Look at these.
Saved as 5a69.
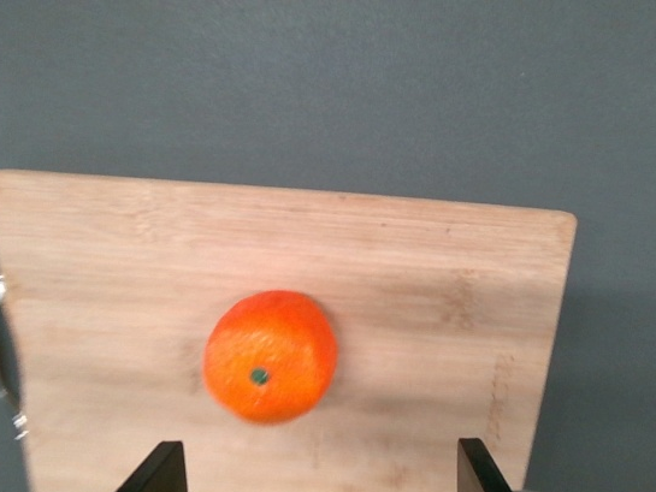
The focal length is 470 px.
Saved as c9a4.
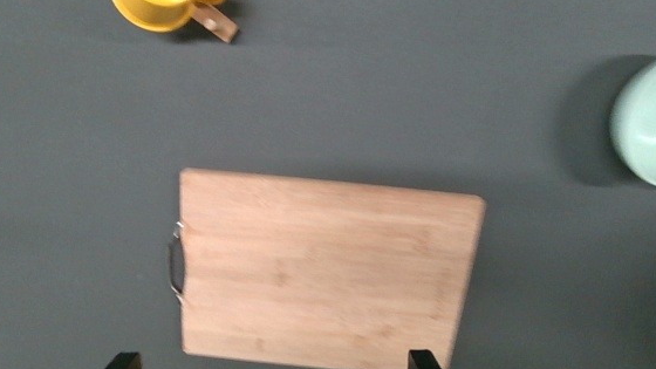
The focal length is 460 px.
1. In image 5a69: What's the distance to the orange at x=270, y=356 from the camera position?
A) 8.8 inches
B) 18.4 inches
A
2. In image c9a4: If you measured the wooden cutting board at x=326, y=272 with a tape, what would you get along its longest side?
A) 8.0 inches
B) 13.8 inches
B
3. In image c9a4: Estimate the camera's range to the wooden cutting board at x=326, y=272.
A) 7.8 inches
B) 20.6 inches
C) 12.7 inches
B
